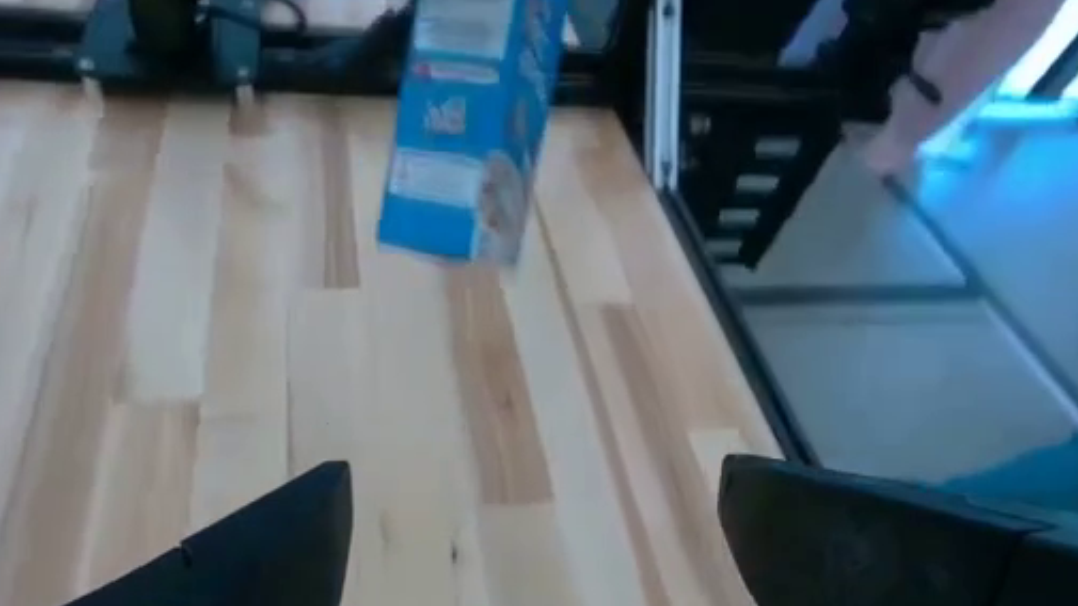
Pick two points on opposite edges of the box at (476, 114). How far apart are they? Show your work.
Physical span ≈ 6.0 cm
Opposite edges: (400, 100), (543, 127)
Span in the image = √((543 − 400)² + (127 − 100)²) = 146 px
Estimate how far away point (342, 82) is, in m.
0.559
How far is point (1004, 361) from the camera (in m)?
1.852
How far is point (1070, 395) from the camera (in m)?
1.807
